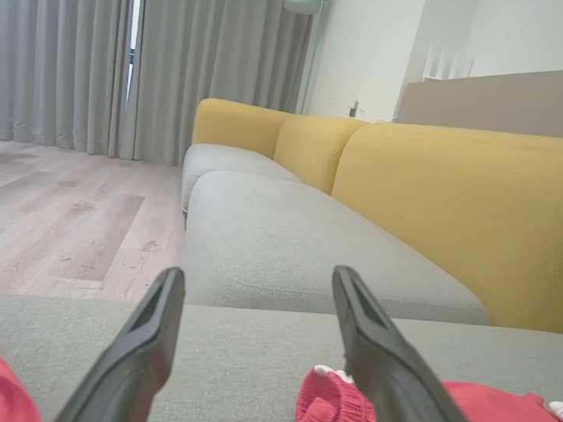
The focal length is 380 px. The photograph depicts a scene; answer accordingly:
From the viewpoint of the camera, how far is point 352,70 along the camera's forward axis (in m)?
2.524

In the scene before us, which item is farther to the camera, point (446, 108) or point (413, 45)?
point (413, 45)

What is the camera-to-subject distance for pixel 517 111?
1244 millimetres

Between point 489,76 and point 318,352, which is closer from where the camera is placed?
point 318,352

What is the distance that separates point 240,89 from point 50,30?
5.277 ft

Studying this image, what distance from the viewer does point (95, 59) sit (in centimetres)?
316.4

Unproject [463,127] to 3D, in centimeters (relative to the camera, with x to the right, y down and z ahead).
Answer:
(66.9, -30.5, 146.5)

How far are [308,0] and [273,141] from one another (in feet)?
3.718

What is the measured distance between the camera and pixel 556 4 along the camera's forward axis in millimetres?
1475

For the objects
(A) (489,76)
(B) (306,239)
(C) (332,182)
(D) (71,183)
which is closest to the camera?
(B) (306,239)

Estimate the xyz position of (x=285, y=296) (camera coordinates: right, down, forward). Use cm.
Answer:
(0.7, 14.2, 61.6)

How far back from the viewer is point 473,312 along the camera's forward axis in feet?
2.436

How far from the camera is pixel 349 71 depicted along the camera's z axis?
257.1 cm

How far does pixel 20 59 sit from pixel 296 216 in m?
3.254

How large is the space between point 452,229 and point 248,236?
1.688 ft

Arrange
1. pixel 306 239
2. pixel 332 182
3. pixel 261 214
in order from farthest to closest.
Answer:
pixel 332 182 → pixel 261 214 → pixel 306 239

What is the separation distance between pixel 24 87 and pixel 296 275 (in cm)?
345.8

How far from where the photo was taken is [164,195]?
234.9 cm

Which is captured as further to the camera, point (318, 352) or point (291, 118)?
point (291, 118)

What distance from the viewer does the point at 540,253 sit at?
0.726 metres

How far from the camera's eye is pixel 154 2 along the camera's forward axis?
319.7cm

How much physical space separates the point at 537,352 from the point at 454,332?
0.108 metres

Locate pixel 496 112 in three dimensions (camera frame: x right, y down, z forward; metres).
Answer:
(0.712, -0.325, 1.328)
